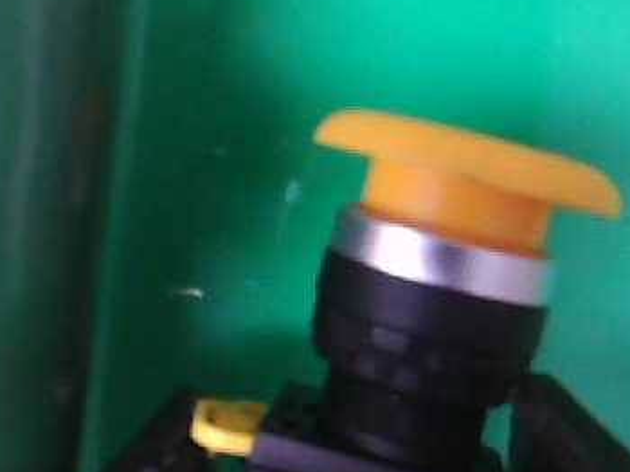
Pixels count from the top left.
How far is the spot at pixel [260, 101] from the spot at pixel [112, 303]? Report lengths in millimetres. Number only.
45
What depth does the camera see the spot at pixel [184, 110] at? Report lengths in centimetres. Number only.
16.0
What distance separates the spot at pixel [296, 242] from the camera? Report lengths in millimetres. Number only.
163
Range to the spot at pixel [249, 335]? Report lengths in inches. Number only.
6.4
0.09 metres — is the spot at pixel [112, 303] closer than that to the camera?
No
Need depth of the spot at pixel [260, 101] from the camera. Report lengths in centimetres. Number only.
16.1
